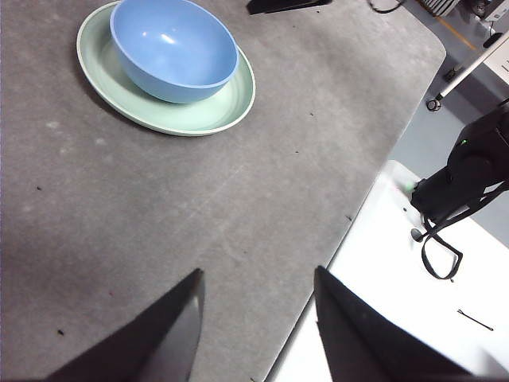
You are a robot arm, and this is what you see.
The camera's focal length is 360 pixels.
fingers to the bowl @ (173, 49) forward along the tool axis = 368 mm
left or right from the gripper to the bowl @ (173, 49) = left
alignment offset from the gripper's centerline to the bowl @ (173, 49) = 106 mm to the left; 78 mm up
